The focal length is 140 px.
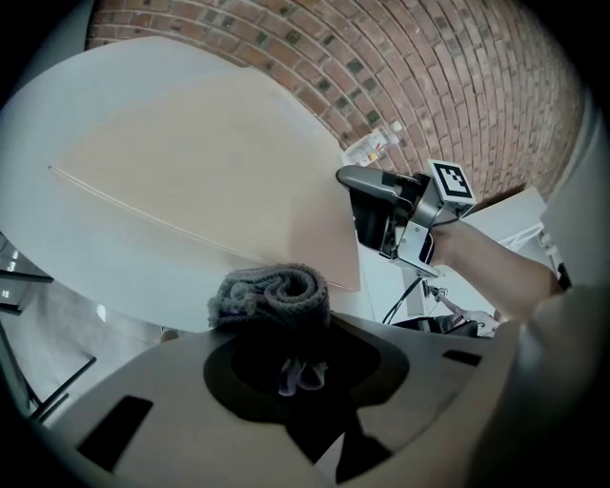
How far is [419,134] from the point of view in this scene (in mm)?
404

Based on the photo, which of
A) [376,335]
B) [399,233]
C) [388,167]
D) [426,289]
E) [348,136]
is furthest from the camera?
[426,289]

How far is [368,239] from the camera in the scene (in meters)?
0.217

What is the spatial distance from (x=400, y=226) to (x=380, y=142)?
0.431 metres

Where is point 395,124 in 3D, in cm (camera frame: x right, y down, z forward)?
(31.0, -40.6, 34.9)

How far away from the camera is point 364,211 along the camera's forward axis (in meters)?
0.210

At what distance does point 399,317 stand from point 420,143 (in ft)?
2.297

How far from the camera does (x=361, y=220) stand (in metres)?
0.217

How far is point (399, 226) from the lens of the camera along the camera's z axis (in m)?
0.159

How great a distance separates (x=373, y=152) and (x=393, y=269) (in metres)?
0.432

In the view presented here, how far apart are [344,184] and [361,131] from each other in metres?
0.473

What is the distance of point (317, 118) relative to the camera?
421 millimetres

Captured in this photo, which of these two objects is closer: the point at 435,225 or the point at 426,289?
the point at 435,225

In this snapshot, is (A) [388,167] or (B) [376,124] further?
(A) [388,167]

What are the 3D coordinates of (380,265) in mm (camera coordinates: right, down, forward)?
(221, 58, 376)

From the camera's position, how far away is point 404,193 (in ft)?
0.500

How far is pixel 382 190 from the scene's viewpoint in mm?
157

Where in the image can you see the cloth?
(272, 298)
